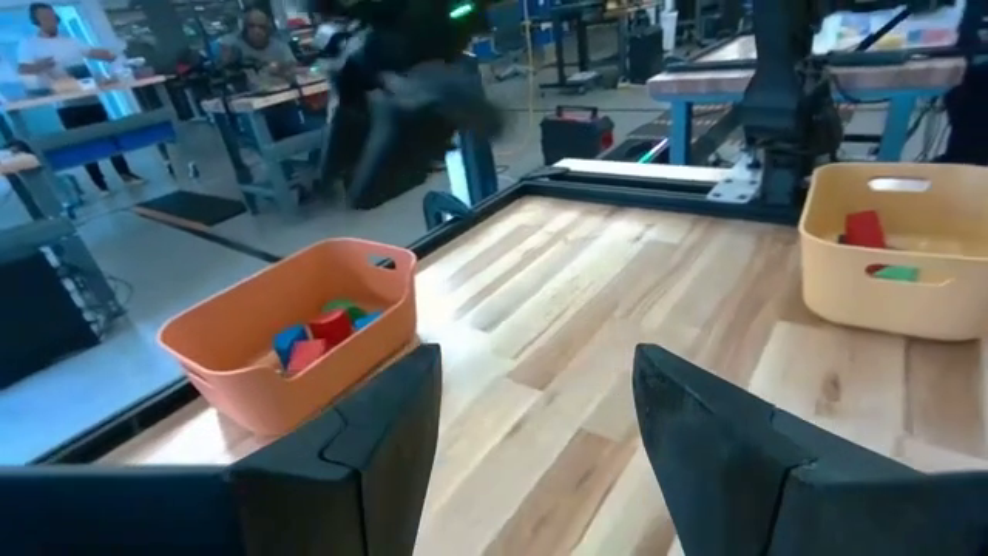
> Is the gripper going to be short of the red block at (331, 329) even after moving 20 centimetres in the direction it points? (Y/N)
Y
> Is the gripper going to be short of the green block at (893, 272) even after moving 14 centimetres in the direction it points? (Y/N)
Y
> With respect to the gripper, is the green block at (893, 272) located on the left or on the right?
Right
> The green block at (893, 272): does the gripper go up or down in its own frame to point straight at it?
Down
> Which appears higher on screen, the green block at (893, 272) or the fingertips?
The green block at (893, 272)
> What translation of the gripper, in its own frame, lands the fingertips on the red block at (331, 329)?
Left 6.7 inches, down 5.9 inches and forward 13.3 inches
